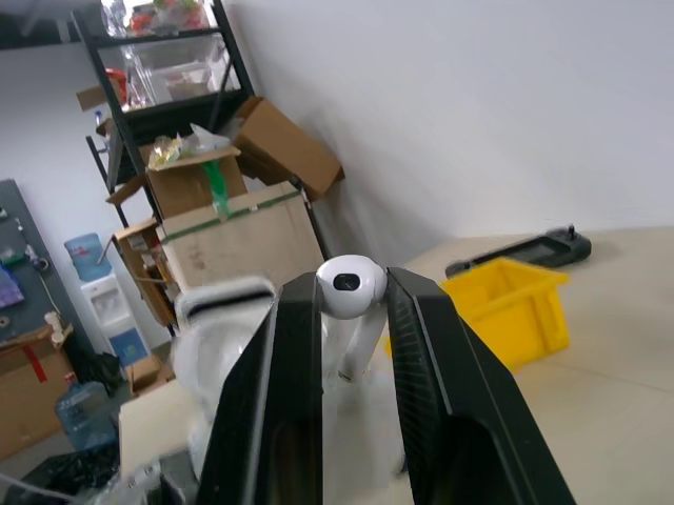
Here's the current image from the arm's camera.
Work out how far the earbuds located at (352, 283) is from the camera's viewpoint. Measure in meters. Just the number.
0.100

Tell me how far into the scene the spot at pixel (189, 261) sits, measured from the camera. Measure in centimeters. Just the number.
119.3

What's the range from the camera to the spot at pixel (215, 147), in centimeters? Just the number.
127.6

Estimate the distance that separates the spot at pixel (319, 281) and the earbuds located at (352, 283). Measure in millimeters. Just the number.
8

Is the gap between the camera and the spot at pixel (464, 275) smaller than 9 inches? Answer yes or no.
no

